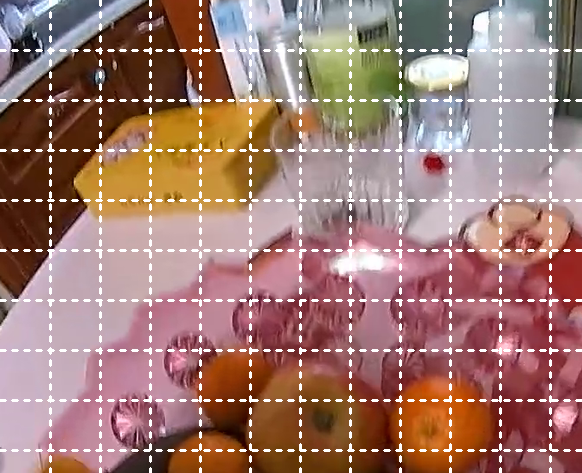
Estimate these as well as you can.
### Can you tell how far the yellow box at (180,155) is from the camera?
The yellow box at (180,155) lies at roughly 44.4cm from the camera.

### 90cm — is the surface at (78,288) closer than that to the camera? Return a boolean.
True

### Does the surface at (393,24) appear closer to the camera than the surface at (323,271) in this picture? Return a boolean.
False

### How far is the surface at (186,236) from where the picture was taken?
Measured from the camera, the surface at (186,236) is 43.7cm away.

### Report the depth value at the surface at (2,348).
The z-distance from the camera to the surface at (2,348) is 42.4cm.

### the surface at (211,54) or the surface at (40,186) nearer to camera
Between the surface at (211,54) and the surface at (40,186), the one closer to the camera is the surface at (211,54).

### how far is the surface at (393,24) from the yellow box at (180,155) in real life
The straight-line distance between the yellow box at (180,155) and the surface at (393,24) is 19.8cm.

